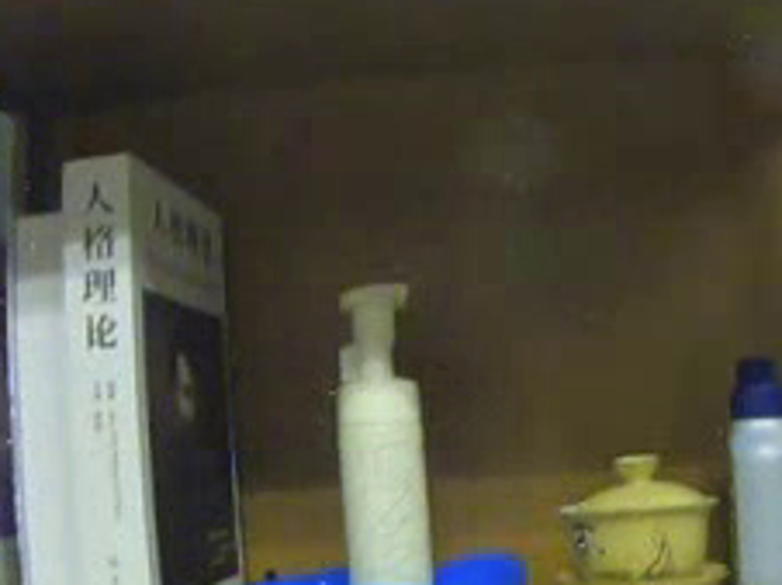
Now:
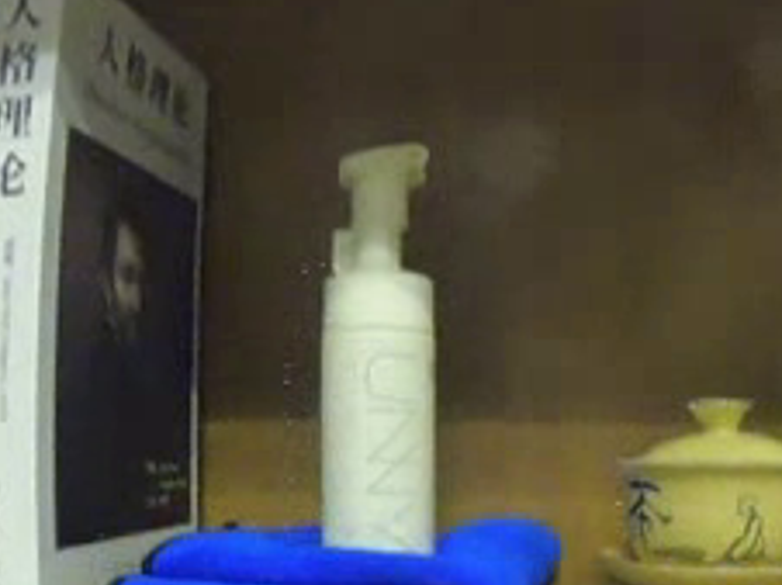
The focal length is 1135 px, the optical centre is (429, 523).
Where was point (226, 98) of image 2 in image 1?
[235, 228]
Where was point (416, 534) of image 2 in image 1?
[420, 574]
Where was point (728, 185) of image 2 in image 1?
[637, 278]
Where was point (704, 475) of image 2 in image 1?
[625, 517]
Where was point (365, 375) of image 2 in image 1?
[373, 460]
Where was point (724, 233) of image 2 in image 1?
[637, 317]
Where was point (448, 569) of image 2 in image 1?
out of view
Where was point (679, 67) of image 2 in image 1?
[593, 184]
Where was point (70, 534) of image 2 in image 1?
out of view
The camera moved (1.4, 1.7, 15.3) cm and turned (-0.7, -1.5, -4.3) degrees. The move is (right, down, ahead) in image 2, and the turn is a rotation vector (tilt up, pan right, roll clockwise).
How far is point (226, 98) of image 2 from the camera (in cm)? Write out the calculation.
Same point in image 1: (235, 228)
Lens distortion: too large to triangulate
Depth by eye ≈ 52.1 cm
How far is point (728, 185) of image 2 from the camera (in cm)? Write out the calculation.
Same point in image 1: (637, 278)
Lens distortion: too large to triangulate
Depth by eye ≈ 50.0 cm
